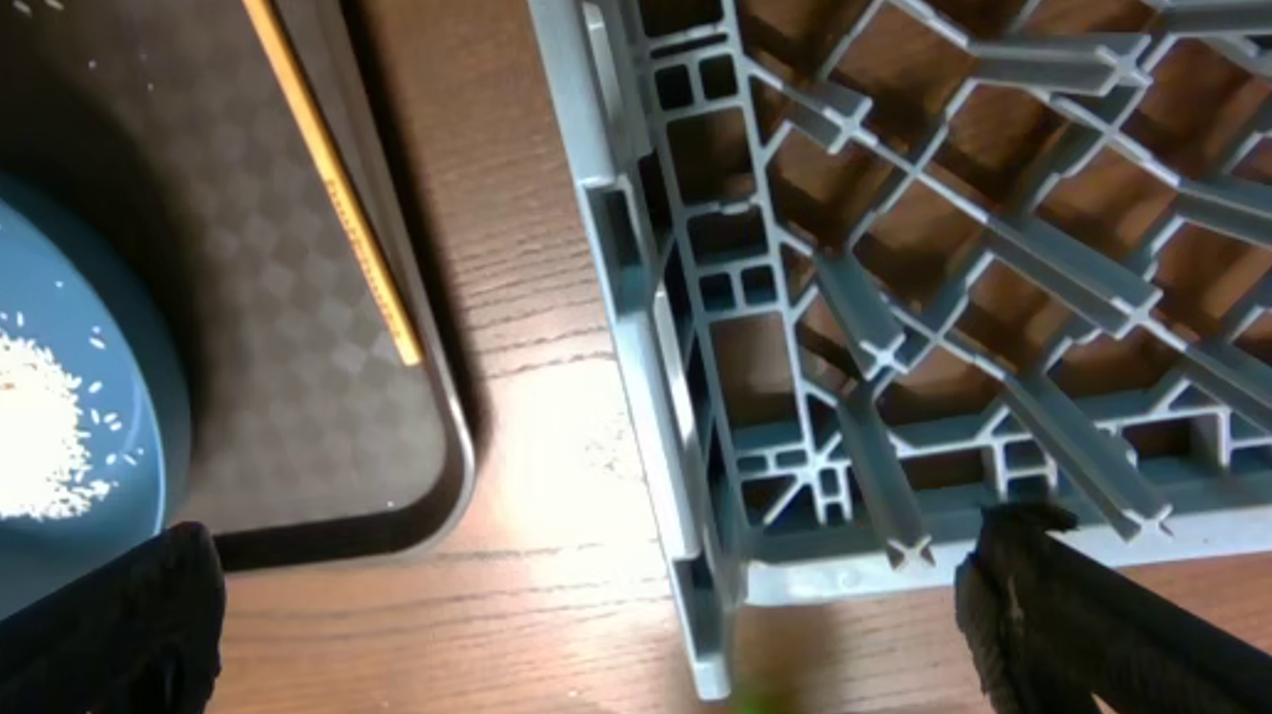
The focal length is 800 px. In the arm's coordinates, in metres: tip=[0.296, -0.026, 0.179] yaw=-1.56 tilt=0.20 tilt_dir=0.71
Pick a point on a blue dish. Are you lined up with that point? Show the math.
Blue dish: at (18, 265)
Where the gripper would land: (632, 344)
Gap right in the picture ≈ -0.246 m
Gap up in the picture ≈ -0.013 m (measured in the arm's xy plane; from this camera angle, the point appears above the landing spot)
Picture right, in the arm's axes = (cos(yaw), sin(yaw)) = (cos(-1.56), sin(-1.56)) = (0.011, -1.000)
Picture up, in the arm's axes = (-sin(yaw), cos(yaw)) = (1.000, 0.011)
Move = gap right · picture right + gap up · picture up = -0.246 · (0.011, -1.000) + (-0.013) · (1.000, 0.011) = (-0.016, 0.246) m
Target = tip + move = (0.296, -0.026) + (-0.016, 0.246) = (0.280, 0.220) m
Length of the move = √((-0.016)² + 0.246²) = 0.247 m
Lined up (within 0.02 m)? 0.247 ≥ 0.02, so no
